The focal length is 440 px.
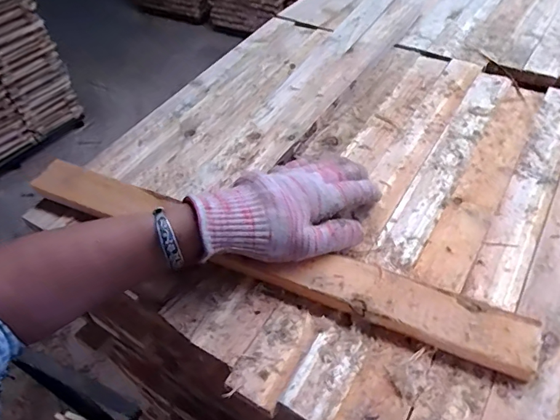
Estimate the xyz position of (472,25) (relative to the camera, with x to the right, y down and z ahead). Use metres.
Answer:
(0.285, -0.272, 0.657)

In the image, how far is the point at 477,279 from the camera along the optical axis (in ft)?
1.223

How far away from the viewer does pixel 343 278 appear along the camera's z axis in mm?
360

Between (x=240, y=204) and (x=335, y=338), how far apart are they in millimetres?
129

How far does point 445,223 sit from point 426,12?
0.420m

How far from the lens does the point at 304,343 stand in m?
0.347

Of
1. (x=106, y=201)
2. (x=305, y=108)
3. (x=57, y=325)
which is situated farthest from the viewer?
(x=305, y=108)

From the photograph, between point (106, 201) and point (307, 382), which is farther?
point (106, 201)

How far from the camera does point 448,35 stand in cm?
64.6

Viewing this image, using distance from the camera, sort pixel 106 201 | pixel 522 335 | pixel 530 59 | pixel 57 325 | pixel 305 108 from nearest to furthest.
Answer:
pixel 522 335 → pixel 57 325 → pixel 106 201 → pixel 305 108 → pixel 530 59

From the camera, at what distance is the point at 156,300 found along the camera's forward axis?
0.417 metres

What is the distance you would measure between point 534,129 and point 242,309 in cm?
37.7

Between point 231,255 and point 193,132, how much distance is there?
0.706 ft

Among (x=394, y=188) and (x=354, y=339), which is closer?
(x=354, y=339)

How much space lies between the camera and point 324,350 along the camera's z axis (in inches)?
13.44

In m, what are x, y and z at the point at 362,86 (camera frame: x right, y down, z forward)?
(0.104, -0.156, 0.563)

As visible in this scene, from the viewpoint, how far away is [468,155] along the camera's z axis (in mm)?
473

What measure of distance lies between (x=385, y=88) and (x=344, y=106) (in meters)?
0.066

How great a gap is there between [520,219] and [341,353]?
21.5 centimetres

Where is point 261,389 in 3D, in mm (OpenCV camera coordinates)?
(-13, 131, 325)

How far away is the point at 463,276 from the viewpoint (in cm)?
37.5

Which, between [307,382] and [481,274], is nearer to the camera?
[307,382]

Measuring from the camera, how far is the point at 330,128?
0.518 meters
